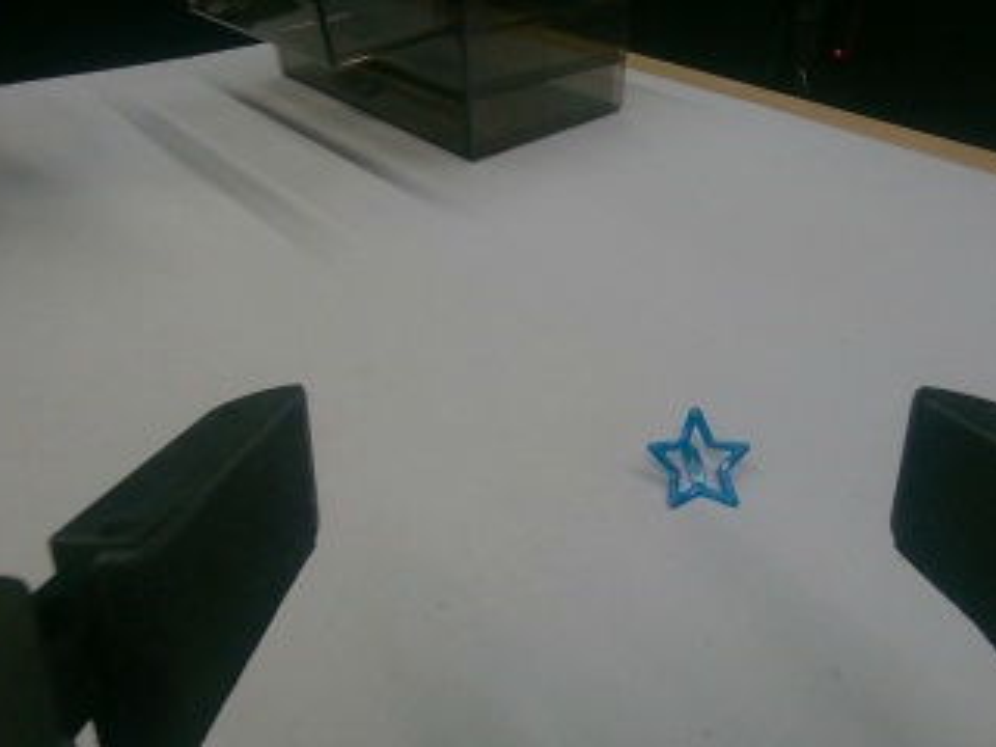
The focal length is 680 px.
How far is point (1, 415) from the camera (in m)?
0.23
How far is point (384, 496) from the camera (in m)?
0.20
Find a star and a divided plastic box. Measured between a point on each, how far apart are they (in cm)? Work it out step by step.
Star: pixel (720, 493), depth ≈ 20.3 cm
Divided plastic box: pixel (487, 73), depth ≈ 37.6 cm
Gap in the image plane ≈ 21.8 cm
Depth gap = 37.6 − 20.3 = 17.3 cm
Distance = √(gap in the image plane² + depth gap²) = √(21.8² + 17.3²) = 27.8 cm
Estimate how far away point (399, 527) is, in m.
0.19
